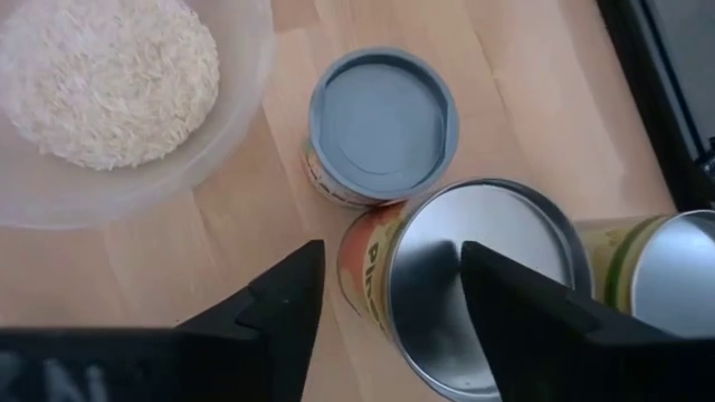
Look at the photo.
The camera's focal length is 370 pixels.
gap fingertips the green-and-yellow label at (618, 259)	83 mm
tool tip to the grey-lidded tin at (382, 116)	66 mm
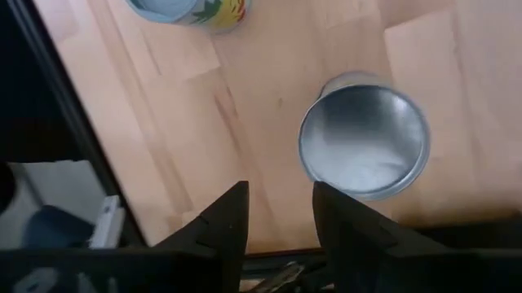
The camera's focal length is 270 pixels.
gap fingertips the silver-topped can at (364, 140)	61 mm
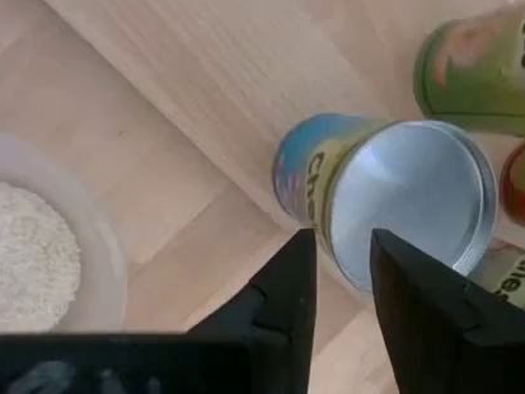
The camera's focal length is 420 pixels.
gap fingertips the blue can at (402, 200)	50 mm
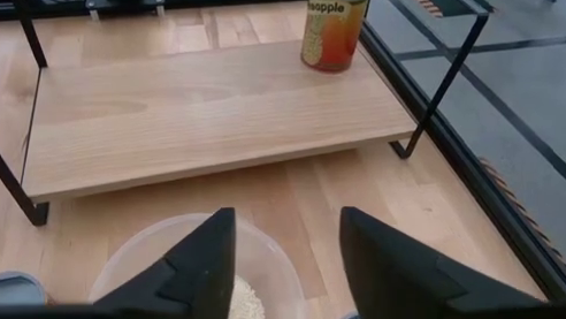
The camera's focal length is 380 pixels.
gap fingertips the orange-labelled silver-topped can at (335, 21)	361 mm
